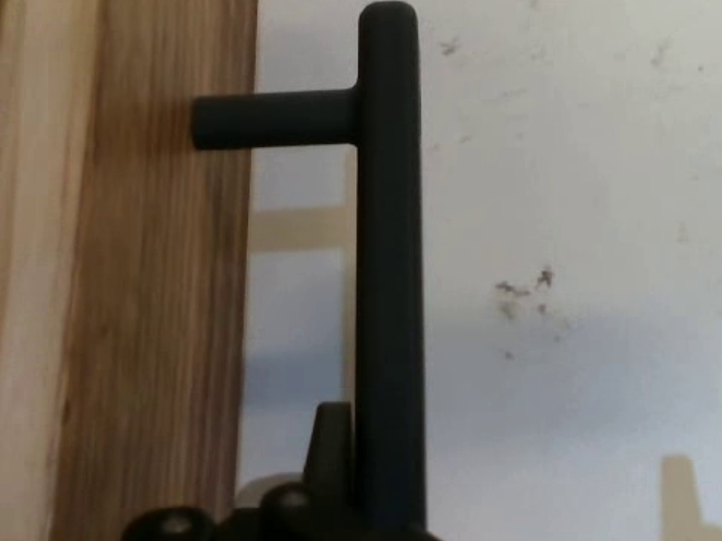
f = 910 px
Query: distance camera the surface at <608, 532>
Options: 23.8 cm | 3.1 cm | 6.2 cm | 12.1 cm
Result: 23.8 cm
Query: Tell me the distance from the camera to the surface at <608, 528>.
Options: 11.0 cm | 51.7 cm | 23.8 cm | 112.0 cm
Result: 23.8 cm
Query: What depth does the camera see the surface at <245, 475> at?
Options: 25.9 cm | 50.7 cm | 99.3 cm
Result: 25.9 cm
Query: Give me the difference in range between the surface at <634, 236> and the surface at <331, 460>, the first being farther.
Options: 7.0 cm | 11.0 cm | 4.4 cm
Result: 11.0 cm
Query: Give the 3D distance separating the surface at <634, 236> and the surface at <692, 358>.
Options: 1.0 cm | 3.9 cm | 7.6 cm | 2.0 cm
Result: 3.9 cm
